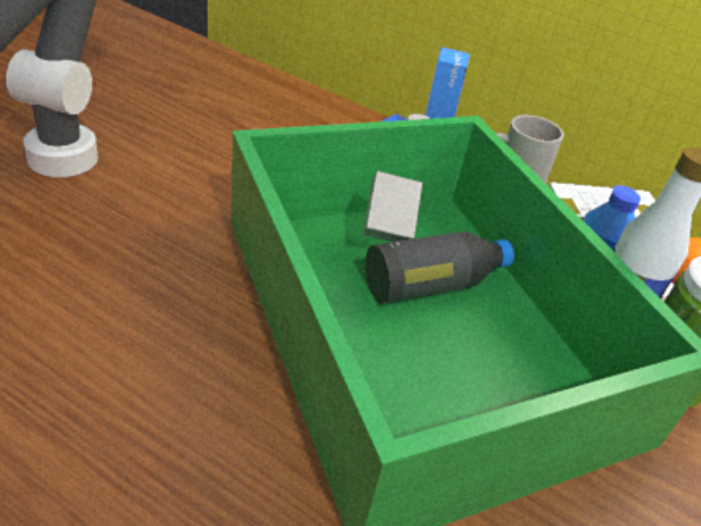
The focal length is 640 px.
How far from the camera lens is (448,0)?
3.855ft

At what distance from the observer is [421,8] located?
1213 millimetres

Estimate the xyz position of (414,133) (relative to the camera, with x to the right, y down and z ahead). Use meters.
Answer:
(0.075, -0.150, 0.737)

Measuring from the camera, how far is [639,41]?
1.02 m

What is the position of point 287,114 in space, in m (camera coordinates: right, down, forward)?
(-0.092, -0.220, 0.953)

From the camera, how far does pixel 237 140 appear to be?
65.5 cm

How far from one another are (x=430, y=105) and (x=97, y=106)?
1.501 ft

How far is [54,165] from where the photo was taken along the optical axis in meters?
0.75

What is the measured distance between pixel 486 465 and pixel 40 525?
312 mm

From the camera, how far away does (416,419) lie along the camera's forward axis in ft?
1.86

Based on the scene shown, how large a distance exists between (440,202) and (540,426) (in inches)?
16.71

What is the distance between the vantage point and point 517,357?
0.64m

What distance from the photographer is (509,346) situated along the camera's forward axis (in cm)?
64.9

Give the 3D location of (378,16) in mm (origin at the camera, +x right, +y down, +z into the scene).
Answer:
(56, -498, 1274)

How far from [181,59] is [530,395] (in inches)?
30.35

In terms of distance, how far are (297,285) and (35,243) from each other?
32.3cm

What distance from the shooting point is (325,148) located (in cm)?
70.6
